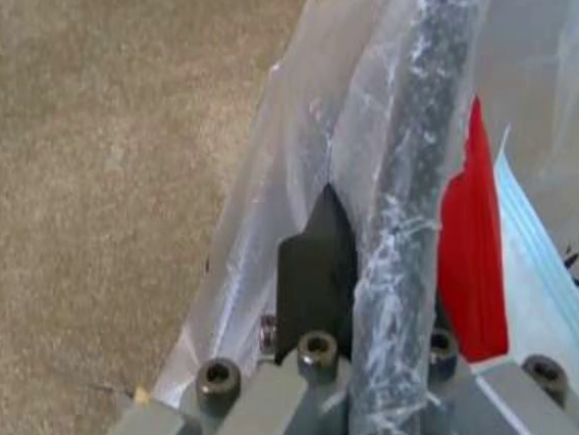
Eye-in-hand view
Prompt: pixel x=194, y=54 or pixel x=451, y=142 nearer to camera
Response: pixel x=451, y=142

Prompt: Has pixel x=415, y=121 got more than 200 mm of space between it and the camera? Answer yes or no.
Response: No.

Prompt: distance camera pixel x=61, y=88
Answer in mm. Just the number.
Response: 487

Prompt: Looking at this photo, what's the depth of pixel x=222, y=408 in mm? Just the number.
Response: 95

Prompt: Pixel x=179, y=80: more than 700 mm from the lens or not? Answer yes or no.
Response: No.

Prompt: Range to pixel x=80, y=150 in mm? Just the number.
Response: 470

